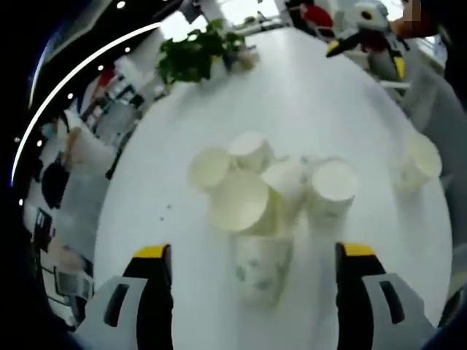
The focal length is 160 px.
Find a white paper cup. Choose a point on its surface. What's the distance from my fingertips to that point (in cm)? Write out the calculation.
Where the fingertips would meet: at (246, 239), depth ~ 12.4 cm
White paper cup: at (252, 151), depth ~ 19.7 cm
Ahead = object depth - fingertip depth = 19.7 - 12.4 = 7.3 cm
Right of the fingertips ~ 0.6 cm
Down from the fingertips ~ -8.7 cm
Straight-line distance = sqrt(ahead**2 + right**2 + down**2) = sqrt(7.3**2 + 0.6**2 + (-8.7)**2) = 11.4 cm
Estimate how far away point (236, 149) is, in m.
0.21
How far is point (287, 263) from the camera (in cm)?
18.4
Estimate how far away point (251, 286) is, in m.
0.14
